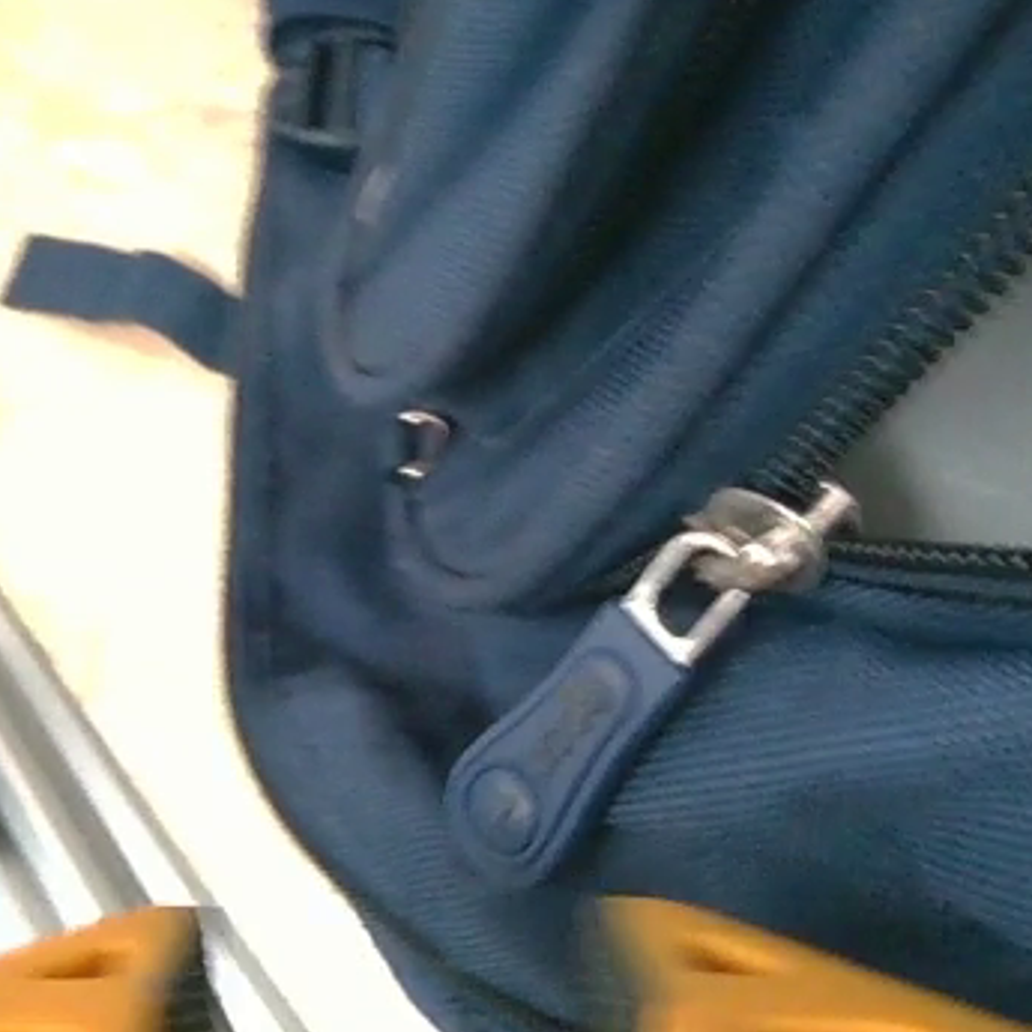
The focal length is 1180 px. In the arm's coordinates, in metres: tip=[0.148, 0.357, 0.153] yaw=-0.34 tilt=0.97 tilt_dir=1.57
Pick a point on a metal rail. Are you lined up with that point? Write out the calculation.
Metal rail: pixel (16, 782)
Where the gripper would land, going straight down: (755, 1015)
Error right in the image ≈ -0.178 m
Error up in the image ≈ 0.057 m
Image right, in the arm's axes = (cos(yaw), sin(yaw)) = (cos(-0.34), sin(-0.34)) = (0.943, -0.333)
Image up, in the arm's axes = (-sin(yaw), cos(yaw)) = (0.333, 0.943)
Move = error right · image right + error up · image up = -0.178 · (0.943, -0.333) + 0.057 · (0.333, 0.943) = (-0.149, 0.113) m
Target = tip + move = (0.148, 0.357) + (-0.149, 0.113) = (-0.001, 0.470) m
Length of the move = √((-0.149)² + 0.113²) = 0.187 m
Lined up (within 0.02 m)? 0.187 ≥ 0.02, so no
